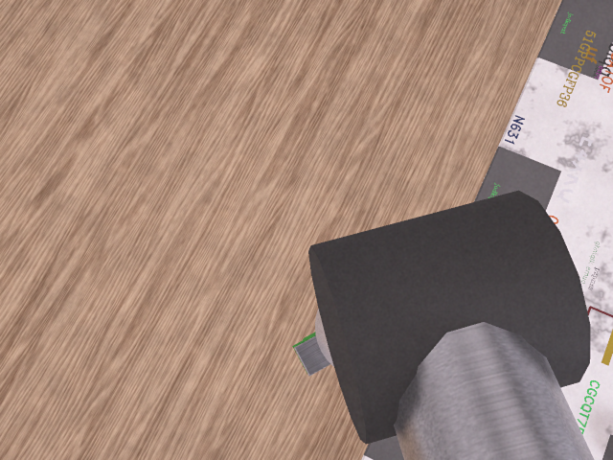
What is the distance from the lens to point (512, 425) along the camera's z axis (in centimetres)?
25.3

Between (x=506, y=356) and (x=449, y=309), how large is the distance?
24 mm

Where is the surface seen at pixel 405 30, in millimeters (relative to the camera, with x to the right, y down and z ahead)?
(252, -507, 2038)

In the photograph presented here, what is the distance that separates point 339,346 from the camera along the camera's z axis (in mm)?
299

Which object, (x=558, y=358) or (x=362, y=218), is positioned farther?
(x=362, y=218)

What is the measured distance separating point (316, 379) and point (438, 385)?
4.800 ft

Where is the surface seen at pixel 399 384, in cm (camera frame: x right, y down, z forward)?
(3.2, 5.3, 27.6)

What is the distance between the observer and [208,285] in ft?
5.868

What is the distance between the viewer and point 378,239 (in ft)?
0.976

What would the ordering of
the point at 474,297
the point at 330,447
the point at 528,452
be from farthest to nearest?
the point at 330,447
the point at 474,297
the point at 528,452

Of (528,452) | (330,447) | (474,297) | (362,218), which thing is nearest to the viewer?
(528,452)

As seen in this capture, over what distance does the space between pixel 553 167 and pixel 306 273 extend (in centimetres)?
97.6

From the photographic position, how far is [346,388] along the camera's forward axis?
0.317 meters

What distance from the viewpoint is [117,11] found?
206.9 cm

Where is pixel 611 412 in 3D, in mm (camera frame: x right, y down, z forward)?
(294, 176, 773)

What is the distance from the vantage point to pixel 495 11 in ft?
6.750

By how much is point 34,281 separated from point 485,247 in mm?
1658

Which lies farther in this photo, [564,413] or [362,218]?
[362,218]

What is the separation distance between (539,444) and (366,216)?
1.603m

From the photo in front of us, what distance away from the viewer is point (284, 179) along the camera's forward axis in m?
1.884

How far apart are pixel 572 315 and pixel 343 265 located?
0.268 feet

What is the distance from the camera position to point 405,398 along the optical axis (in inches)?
10.92
